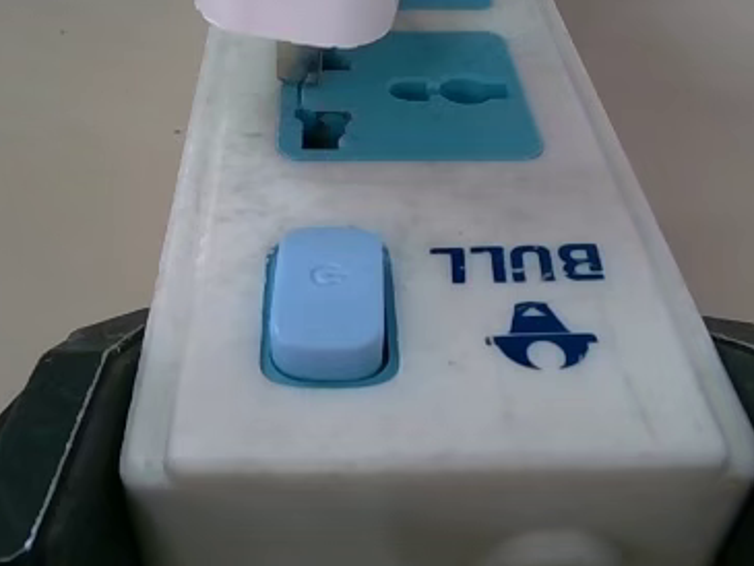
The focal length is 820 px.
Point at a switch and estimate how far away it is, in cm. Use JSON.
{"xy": [327, 304], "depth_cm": 7.4}
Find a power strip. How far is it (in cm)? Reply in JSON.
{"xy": [407, 279], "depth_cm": 8.1}
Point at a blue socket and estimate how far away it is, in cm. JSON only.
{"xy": [416, 98], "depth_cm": 11.0}
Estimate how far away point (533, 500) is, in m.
0.07
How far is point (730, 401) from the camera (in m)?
0.07
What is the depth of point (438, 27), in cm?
12.1
